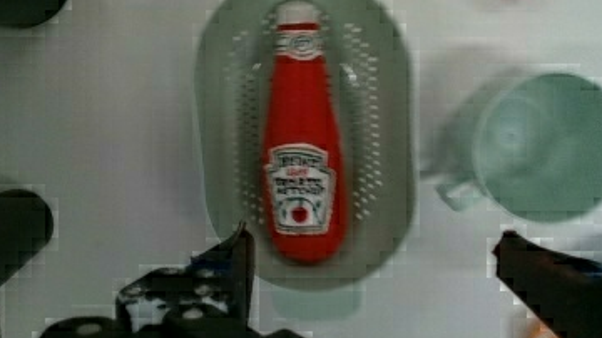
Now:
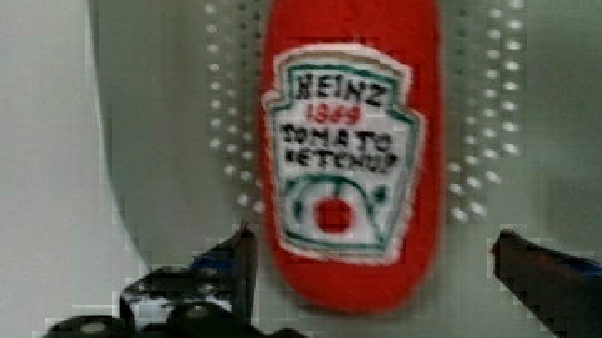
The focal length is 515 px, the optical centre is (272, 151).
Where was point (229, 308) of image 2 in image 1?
on the gripper
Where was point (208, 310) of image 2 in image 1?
on the gripper
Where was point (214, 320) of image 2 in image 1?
on the gripper
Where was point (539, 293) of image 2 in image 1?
on the gripper
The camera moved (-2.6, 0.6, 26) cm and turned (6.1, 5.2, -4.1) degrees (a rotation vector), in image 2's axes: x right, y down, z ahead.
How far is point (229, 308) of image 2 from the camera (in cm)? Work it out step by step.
Match in image 1: it moves with the camera, so can't triangulate
Depth ≈ 10.9 cm
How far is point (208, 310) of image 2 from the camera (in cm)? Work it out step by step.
Match in image 1: it moves with the camera, so can't triangulate
Depth ≈ 10.3 cm
